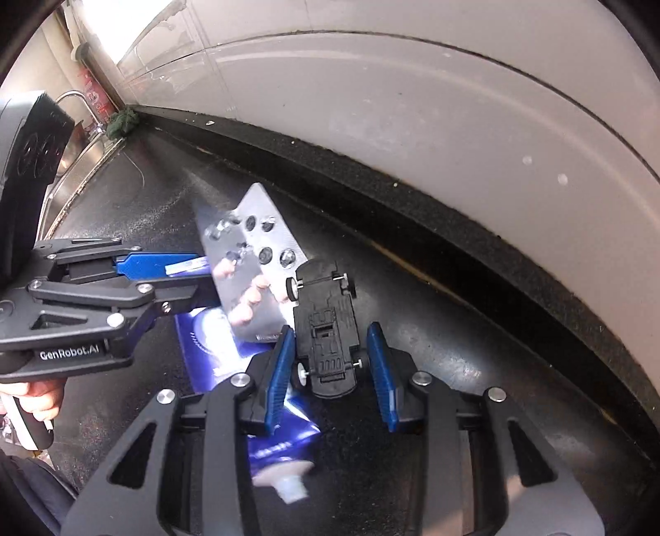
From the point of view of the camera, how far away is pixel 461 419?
6.2 centimetres

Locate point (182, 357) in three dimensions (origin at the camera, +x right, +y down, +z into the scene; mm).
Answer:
(-98, 57, 137)

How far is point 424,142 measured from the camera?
8.9 cm

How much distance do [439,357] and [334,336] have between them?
2.24 inches

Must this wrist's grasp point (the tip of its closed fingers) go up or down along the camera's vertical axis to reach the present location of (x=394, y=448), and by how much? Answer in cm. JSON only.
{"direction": "down", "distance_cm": 5.3}

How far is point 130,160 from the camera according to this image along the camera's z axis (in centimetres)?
29.0

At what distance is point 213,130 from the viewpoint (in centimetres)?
18.1

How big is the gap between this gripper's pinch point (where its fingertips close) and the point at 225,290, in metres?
0.07

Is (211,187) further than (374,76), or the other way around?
(211,187)

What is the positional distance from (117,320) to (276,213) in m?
0.12

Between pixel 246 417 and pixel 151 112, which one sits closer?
pixel 246 417

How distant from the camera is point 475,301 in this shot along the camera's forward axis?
0.394 ft

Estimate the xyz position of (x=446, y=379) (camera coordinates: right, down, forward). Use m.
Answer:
(0.059, 0.057, 0.112)

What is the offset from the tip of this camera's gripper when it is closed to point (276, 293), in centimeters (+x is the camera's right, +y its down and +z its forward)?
(-3.3, -2.3, 1.4)

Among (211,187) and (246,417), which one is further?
(211,187)

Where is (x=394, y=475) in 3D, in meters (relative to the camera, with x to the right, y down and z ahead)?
(0.032, 0.104, 0.094)

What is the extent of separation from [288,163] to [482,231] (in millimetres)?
117

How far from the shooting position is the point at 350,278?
0.14 m

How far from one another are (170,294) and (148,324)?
22 millimetres

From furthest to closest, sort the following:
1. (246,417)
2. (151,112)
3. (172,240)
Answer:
(151,112) > (172,240) > (246,417)

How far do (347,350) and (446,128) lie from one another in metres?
0.10

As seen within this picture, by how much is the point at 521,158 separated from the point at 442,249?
0.190ft

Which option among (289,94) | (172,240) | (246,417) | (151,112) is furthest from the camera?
(151,112)

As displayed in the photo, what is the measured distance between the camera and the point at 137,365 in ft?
0.45

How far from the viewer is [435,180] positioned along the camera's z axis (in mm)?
103

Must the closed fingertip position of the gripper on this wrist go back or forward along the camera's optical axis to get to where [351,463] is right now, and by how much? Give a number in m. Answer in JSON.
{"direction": "back", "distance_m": 0.029}

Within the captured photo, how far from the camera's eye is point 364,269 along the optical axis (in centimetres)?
14.6
